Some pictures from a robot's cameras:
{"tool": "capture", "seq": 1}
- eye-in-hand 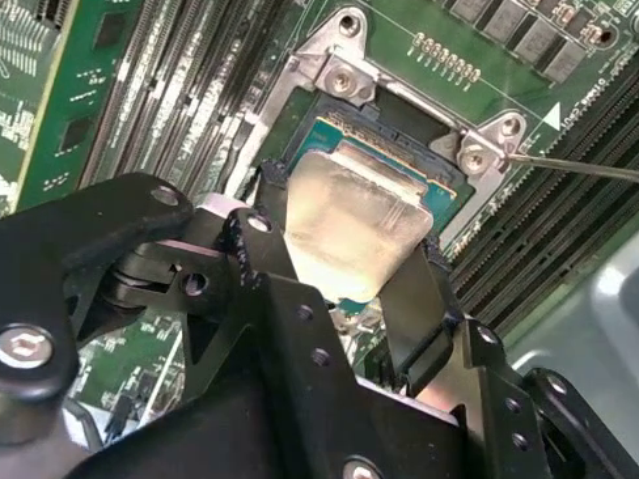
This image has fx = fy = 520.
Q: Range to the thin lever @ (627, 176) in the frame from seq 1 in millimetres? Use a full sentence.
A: The thin lever @ (627, 176) in the frame from seq 1 lies at roughly 116 mm from the camera.
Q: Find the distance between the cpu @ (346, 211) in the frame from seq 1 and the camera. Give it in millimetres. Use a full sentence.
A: The range from the camera to the cpu @ (346, 211) in the frame from seq 1 is 144 mm.
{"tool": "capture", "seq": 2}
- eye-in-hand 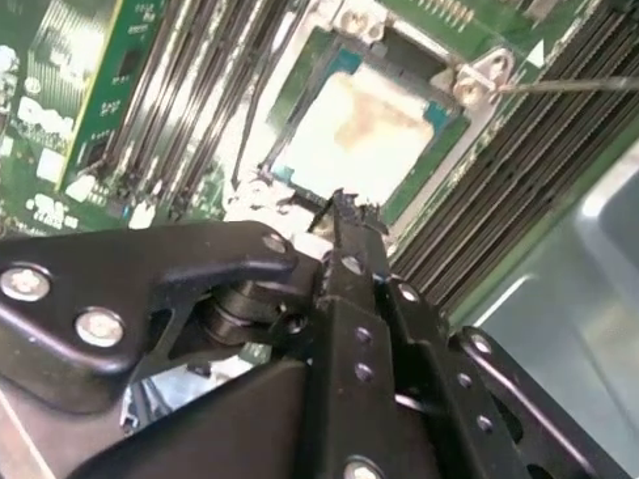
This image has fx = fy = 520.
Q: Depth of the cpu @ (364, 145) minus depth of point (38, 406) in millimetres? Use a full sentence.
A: The cpu @ (364, 145) is farther from the camera than point (38, 406) by 124 mm.
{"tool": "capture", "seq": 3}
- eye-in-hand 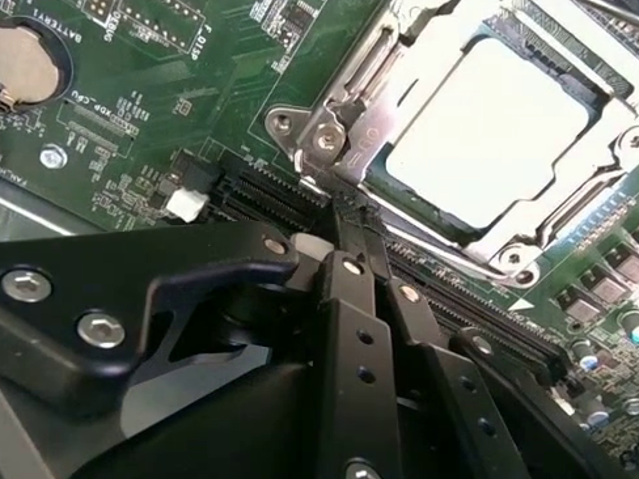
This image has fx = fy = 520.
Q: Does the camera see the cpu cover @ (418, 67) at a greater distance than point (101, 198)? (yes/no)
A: No
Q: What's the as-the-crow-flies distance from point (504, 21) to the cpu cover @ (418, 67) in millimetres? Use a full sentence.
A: Measured in 3D, the distance from point (504, 21) to the cpu cover @ (418, 67) is 23 mm.
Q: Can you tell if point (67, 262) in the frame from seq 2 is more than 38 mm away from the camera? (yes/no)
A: Yes
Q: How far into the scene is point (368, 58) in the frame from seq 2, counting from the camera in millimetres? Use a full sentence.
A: Point (368, 58) in the frame from seq 2 has a depth from the camera of 175 mm.
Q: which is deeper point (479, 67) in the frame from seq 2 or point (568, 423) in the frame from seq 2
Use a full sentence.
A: Between point (568, 423) in the frame from seq 2 and point (479, 67) in the frame from seq 2, the one that lies farther from the camera is point (479, 67) in the frame from seq 2.
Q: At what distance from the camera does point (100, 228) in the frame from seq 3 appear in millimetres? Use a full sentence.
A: The distance between the lens and point (100, 228) in the frame from seq 3 is 168 mm.
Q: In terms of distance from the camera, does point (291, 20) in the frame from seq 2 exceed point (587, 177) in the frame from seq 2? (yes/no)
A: No
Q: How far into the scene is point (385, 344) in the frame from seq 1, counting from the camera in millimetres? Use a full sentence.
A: The distance from the camera to point (385, 344) in the frame from seq 1 is 201 mm.
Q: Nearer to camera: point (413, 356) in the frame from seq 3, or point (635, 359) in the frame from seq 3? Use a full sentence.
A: Looking at point (413, 356) in the frame from seq 3 and point (635, 359) in the frame from seq 3, what sits nearer the lens is point (413, 356) in the frame from seq 3.
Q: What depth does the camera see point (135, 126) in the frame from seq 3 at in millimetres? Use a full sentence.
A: In camera coordinates, point (135, 126) in the frame from seq 3 has a depth of 149 mm.
